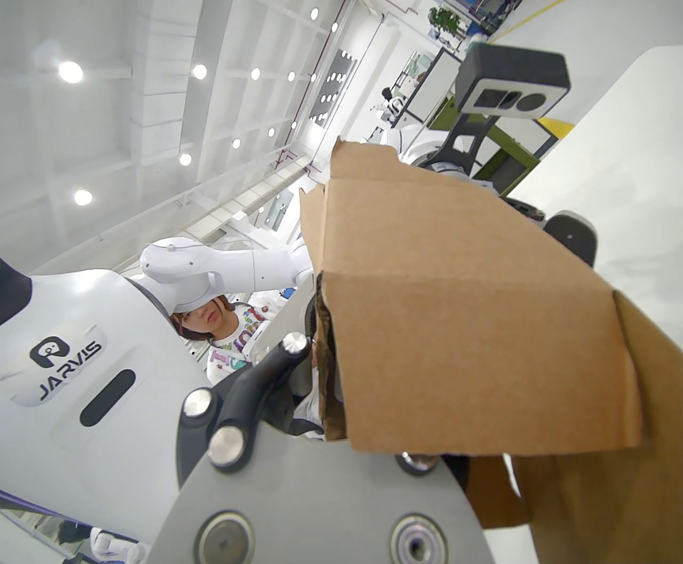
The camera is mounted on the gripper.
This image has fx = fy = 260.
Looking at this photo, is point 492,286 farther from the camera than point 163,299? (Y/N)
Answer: N
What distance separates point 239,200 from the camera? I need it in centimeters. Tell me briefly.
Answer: Estimated at 572.4cm.
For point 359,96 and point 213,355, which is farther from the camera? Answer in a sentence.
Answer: Point 359,96 sits farther back.
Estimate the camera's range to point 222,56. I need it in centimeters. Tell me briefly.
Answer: Maybe 389.3cm.
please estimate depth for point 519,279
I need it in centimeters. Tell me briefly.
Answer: About 6.1cm.
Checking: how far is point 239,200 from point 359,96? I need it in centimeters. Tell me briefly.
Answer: ~343.1cm
